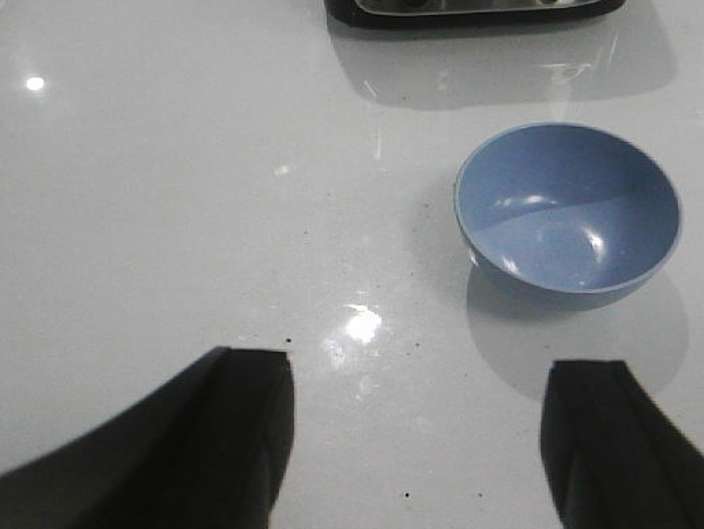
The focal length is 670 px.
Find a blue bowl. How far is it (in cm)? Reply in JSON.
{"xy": [567, 209], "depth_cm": 45.8}
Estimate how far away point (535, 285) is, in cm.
36.0
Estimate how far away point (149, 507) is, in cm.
7.9
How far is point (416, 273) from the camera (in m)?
0.434
